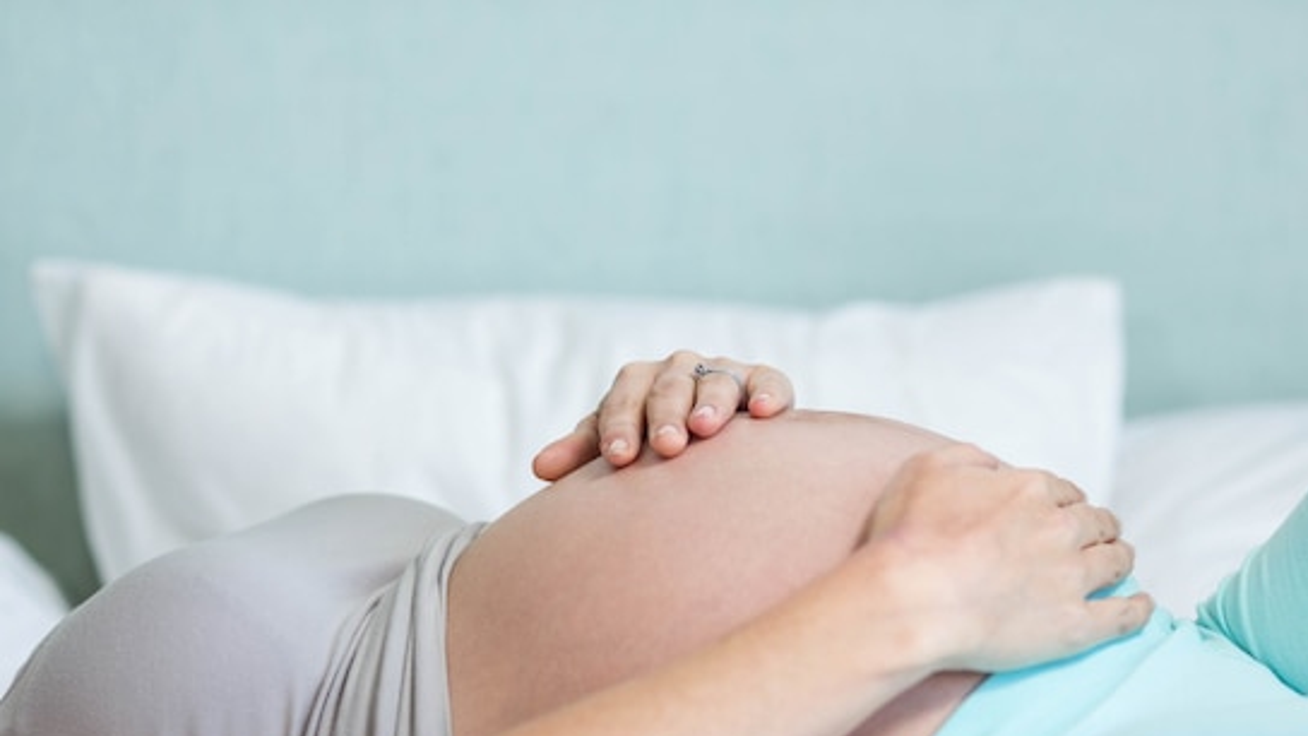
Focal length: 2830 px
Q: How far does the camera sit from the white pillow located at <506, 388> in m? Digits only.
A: 1.77
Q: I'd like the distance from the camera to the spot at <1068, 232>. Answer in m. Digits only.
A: 2.02
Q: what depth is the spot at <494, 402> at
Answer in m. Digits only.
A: 1.76
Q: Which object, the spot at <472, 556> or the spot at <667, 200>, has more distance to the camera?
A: spot at <667, 200>
